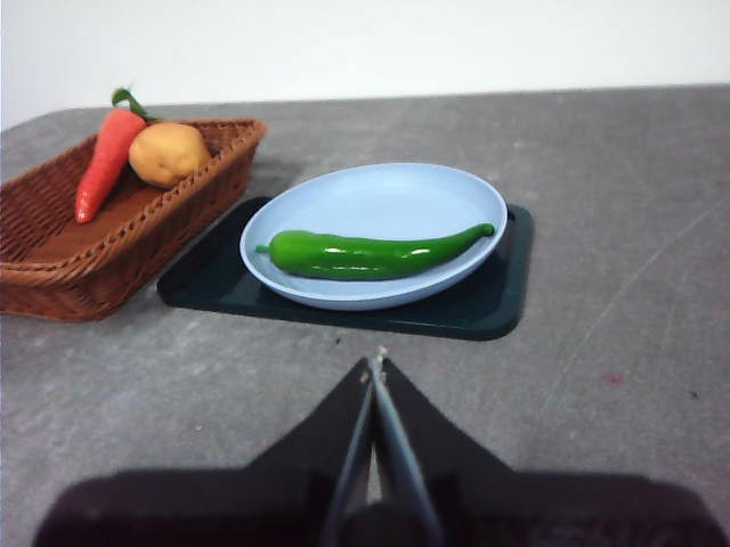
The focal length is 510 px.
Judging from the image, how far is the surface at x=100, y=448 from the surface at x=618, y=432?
The Euclidean distance from the surface at x=100, y=448 to the surface at x=618, y=432 measures 265 millimetres.
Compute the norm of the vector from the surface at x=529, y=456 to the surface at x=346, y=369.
In the real scene, the surface at x=529, y=456 and the surface at x=346, y=369 are separated by 113 millimetres, point to point.
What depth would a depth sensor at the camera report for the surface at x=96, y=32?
Along the camera's viewing axis, the surface at x=96, y=32 is 822 millimetres out.
